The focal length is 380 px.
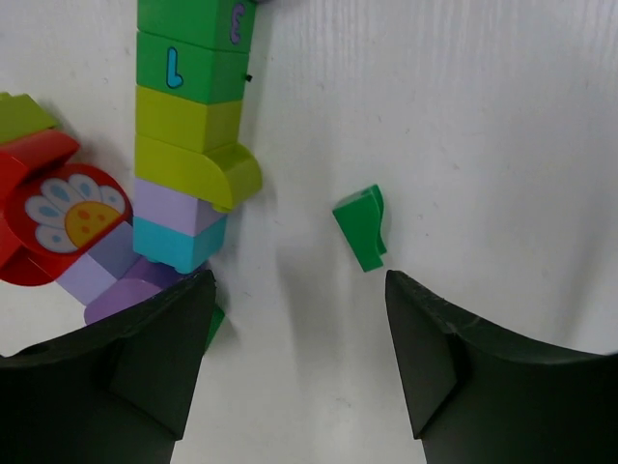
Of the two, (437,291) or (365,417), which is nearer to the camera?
(437,291)

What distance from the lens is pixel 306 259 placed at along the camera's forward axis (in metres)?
0.189

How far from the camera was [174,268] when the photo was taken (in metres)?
0.188

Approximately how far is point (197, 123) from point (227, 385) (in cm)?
17.1

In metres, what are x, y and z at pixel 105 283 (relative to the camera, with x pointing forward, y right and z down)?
(0.178, -0.098, 0.022)

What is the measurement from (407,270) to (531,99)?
0.278 ft

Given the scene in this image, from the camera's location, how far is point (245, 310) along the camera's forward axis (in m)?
0.214

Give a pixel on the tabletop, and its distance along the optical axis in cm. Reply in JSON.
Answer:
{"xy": [483, 116], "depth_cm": 14.3}

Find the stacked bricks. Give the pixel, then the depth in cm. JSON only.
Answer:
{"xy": [183, 126], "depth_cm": 14.6}

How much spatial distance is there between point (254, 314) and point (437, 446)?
0.456 feet

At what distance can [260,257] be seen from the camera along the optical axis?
0.196 metres

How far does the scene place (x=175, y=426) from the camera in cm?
10.9

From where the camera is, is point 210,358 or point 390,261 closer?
point 390,261

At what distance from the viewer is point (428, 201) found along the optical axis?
0.161 metres

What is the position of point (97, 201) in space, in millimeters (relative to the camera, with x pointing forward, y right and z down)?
(188, -107, -18)

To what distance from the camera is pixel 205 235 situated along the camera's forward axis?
0.571 ft

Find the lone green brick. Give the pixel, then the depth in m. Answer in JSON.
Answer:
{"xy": [362, 227], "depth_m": 0.160}

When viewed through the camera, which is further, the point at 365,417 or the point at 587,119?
the point at 365,417

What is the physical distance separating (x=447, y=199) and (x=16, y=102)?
0.206m

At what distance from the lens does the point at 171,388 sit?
0.106m
